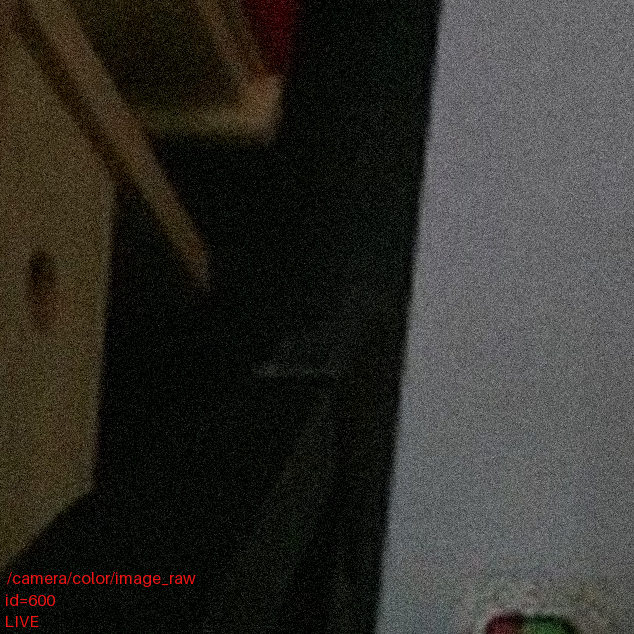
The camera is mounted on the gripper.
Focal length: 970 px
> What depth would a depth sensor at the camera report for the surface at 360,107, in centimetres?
The surface at 360,107 sits about 29.8 centimeters away.
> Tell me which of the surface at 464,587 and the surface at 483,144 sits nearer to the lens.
The surface at 464,587 is the nearer one.
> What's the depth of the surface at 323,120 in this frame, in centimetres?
About 30.0 centimeters from the camera.
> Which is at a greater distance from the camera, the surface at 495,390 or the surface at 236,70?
It's the surface at 236,70.
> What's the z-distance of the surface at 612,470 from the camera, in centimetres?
Roughly 24.3 centimeters.
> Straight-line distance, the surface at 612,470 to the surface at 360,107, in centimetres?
About 11.4 centimeters apart.
